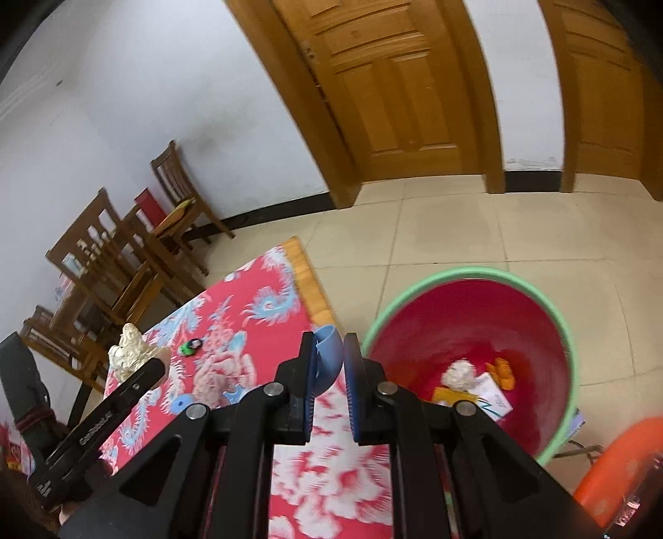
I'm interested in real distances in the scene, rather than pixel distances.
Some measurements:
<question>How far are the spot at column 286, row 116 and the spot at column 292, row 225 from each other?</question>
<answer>71.1 centimeters</answer>
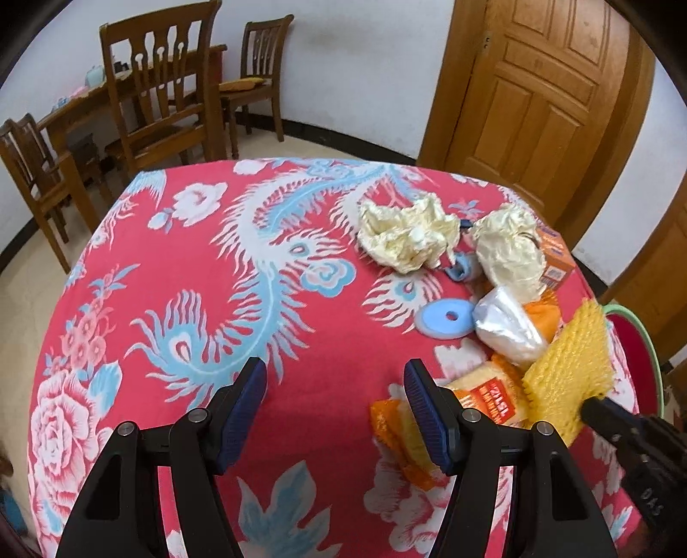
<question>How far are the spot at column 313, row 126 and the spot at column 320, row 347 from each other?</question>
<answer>174.4 centimeters</answer>
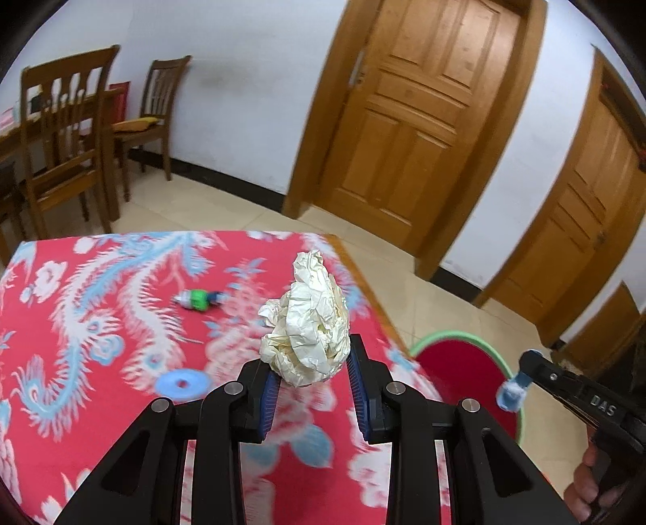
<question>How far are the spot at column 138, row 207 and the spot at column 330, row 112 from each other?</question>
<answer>125.0 centimeters</answer>
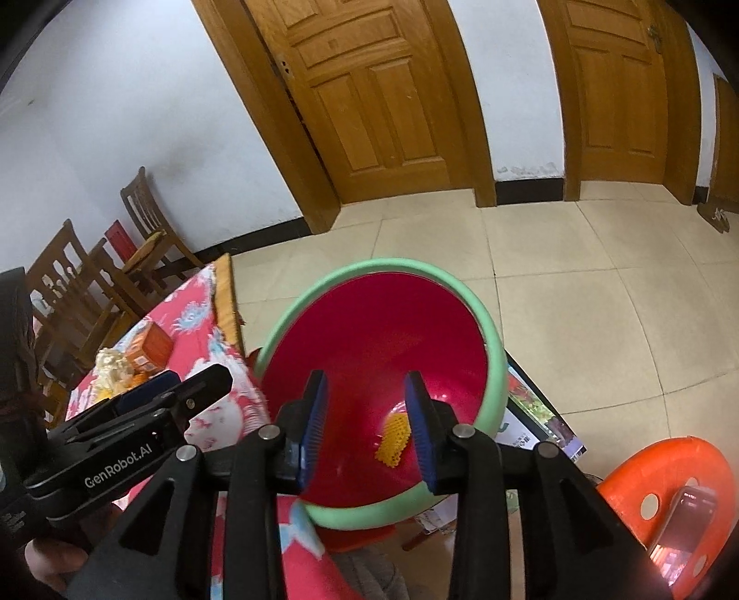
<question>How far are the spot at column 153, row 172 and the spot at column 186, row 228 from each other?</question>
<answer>49.2 centimeters</answer>
